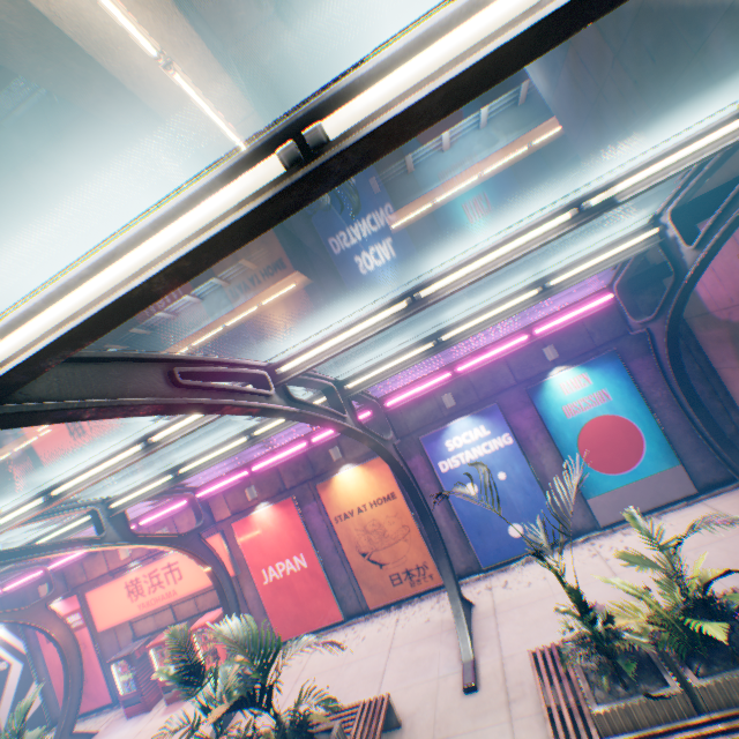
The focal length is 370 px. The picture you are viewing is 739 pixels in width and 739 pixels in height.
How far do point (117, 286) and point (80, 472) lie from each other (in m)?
6.35

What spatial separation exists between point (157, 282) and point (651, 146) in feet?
35.8

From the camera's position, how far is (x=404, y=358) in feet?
26.1

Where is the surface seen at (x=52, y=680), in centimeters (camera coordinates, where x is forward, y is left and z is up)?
(1521, 1305, -1281)

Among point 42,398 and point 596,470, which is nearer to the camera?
point 42,398

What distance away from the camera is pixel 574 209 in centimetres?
462

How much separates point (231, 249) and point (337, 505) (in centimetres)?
1169

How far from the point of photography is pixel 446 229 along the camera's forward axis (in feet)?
190

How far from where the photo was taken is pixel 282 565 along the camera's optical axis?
12758 mm

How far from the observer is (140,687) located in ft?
42.4

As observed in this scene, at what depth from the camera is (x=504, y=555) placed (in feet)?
36.3

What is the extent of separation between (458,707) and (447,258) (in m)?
80.1

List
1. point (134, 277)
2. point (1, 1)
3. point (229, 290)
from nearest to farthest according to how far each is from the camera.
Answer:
point (134, 277) < point (1, 1) < point (229, 290)

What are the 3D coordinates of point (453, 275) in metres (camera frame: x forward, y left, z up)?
(4.96, -1.12, 1.26)

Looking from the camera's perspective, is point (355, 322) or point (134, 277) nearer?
point (134, 277)

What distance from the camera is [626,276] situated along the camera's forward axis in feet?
29.9

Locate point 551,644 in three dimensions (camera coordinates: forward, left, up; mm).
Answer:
(6754, -3324, -5034)

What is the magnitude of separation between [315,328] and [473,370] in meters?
26.1

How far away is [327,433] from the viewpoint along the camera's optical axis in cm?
1149

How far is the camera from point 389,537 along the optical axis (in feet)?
39.0

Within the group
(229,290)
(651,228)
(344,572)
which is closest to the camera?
(651,228)

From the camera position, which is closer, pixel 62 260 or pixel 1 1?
pixel 1 1

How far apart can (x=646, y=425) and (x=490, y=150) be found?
1280 centimetres
